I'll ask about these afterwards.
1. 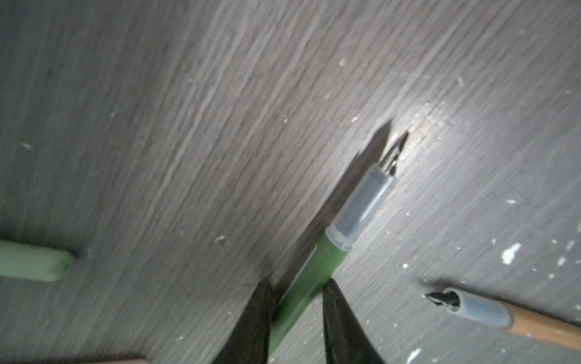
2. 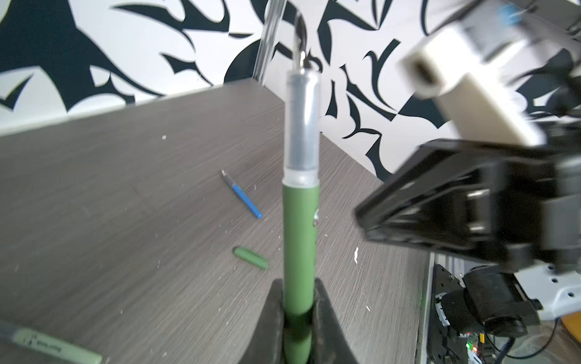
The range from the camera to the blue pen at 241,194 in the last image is 411 mm.
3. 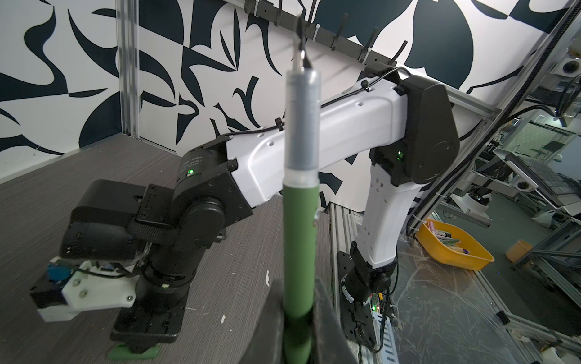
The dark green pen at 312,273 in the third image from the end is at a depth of 85 mm.
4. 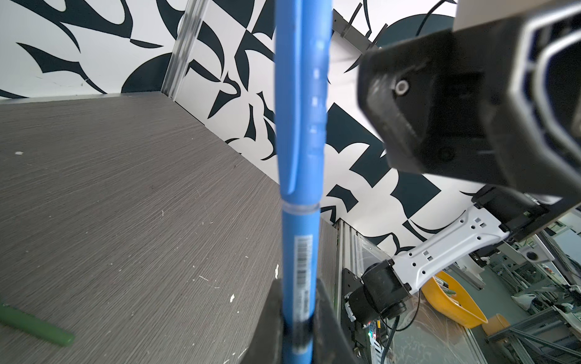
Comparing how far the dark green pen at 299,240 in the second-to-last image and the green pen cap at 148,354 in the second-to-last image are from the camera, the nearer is the dark green pen.
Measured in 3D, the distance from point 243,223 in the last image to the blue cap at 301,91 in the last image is 467 mm.
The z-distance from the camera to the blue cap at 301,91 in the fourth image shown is 47 mm.
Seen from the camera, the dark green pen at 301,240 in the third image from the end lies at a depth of 67 mm.
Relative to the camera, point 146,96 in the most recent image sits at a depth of 607 mm.
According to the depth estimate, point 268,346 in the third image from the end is 62 mm from the camera.
